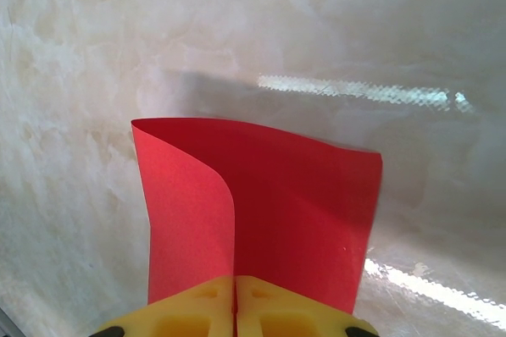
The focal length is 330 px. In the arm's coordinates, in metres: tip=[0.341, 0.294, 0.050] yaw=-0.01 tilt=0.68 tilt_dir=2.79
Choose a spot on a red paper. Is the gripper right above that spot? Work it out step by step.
Red paper: pixel (265, 203)
Spot straight below the gripper: (292, 247)
Error right in the image ~ -0.011 m
Error up in the image ~ 0.015 m
Image right, in the arm's axes = (cos(yaw), sin(yaw)) = (cos(-0.01), sin(-0.01)) = (1.000, -0.010)
Image up, in the arm's axes = (-sin(yaw), cos(yaw)) = (0.010, 1.000)
Move = error right * image right + error up * image up = -0.011 * (1.000, -0.010) + 0.015 * (0.010, 1.000) = (-0.011, 0.015) m
New position = tip + move = (0.341, 0.294) + (-0.011, 0.015) = (0.330, 0.309) m
Distance to move = sqrt((-0.011)**2 + 0.015**2) = 0.019 m
Lined up (within 0.02 m)? 0.019 < 0.02, so yes
